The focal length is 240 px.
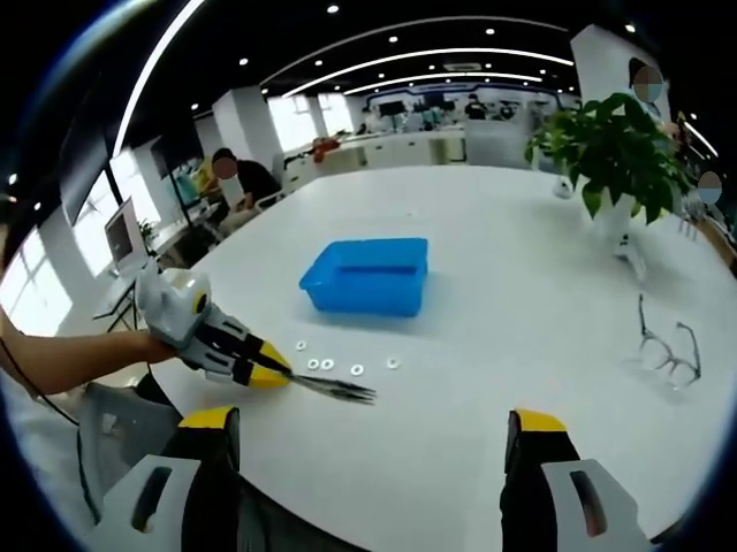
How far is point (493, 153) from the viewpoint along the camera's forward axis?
4.061 feet

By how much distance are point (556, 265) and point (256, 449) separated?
50.5 cm

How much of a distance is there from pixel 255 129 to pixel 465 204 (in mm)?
4230

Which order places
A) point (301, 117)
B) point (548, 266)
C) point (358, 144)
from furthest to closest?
point (301, 117)
point (358, 144)
point (548, 266)

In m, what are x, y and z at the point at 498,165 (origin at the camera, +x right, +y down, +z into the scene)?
(0.820, -0.840, 1.262)

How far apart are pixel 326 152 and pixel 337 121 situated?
381.7cm

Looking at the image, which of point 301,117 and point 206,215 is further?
point 301,117

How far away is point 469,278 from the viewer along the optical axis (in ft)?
1.132

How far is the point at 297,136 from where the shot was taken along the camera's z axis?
187.78 inches

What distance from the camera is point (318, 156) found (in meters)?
2.733

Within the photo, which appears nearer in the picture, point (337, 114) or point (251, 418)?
point (251, 418)

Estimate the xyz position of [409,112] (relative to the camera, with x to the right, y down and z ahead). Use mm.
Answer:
(843, -4078, 4275)

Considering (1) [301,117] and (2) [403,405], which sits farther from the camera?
(1) [301,117]

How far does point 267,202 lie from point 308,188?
1.104 meters

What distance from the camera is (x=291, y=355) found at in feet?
0.992

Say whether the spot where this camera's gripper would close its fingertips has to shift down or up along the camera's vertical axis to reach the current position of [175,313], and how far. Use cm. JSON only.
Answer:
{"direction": "up", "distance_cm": 4.4}

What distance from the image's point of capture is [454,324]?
28.7cm

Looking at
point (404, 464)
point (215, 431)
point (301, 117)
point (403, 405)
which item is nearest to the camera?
point (215, 431)

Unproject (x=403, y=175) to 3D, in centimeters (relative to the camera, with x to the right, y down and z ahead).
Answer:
(12.7, -47.2, 87.8)

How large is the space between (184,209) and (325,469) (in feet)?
6.422

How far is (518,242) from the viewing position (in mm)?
393

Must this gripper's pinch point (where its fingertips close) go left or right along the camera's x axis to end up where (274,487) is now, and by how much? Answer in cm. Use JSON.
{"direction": "left", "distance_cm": 10.0}

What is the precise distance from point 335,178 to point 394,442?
1150mm

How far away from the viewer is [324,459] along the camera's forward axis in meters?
0.192

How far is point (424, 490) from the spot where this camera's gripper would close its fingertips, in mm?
117

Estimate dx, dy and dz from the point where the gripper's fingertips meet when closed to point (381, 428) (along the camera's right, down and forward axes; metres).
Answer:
(0.006, 0.068, 0.084)

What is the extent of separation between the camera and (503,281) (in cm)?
32.5
